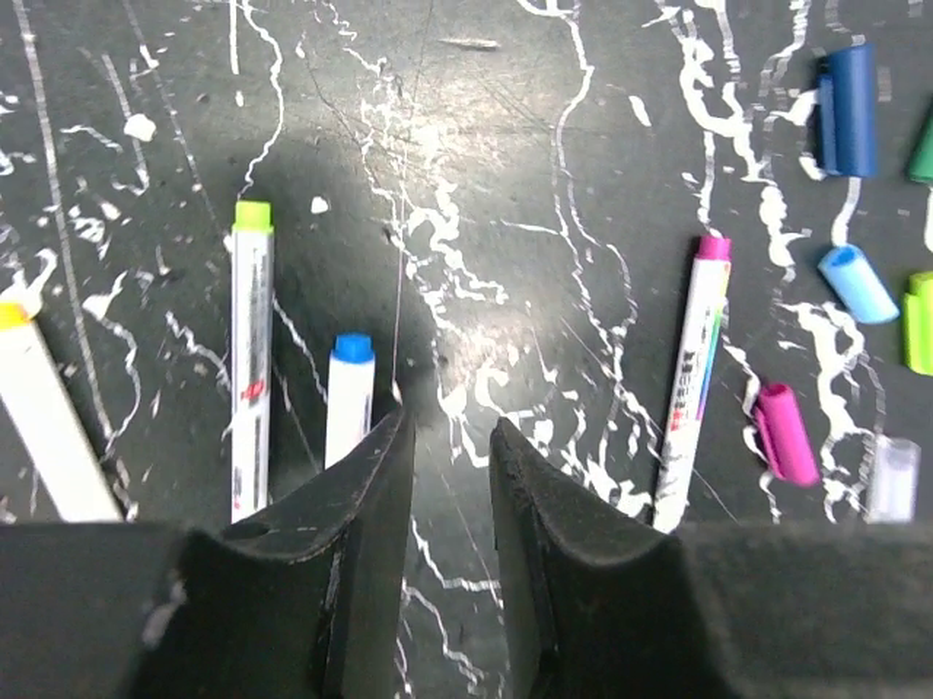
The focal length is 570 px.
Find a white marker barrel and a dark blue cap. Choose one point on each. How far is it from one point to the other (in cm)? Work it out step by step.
White marker barrel: pixel (352, 377), depth ≈ 16.7 cm
Dark blue cap: pixel (354, 345), depth ≈ 16.5 cm
Offset in the image plane ≈ 0.9 cm
Depth offset = 16.7 − 16.5 = 0.2 cm
Distance = √(offset in the image plane² + depth offset²) = √(0.9² + 0.2²) = 0.9 cm
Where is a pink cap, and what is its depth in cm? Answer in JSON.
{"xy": [785, 440], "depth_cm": 21.2}
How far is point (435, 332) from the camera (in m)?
0.179
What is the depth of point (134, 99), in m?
0.145
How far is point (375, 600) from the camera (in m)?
0.084
